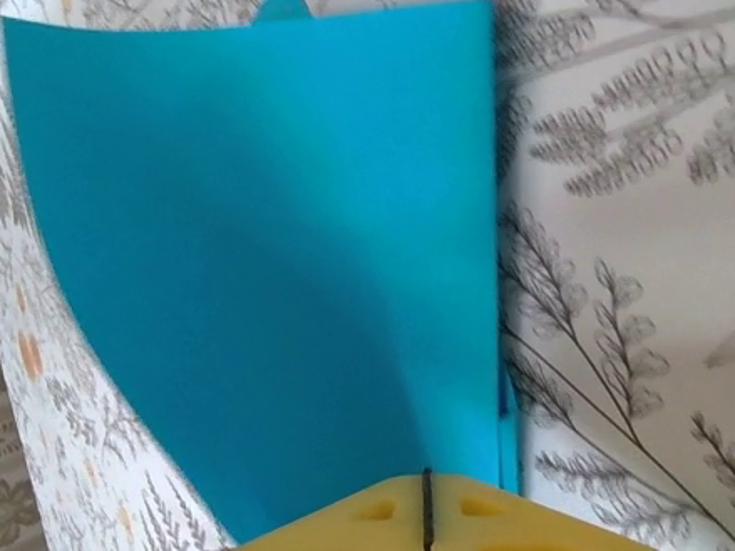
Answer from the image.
Q1. how far to the creased bright cyan-blue paper sheet @ (265, 205) from the fingertips
A1. 6.7 cm

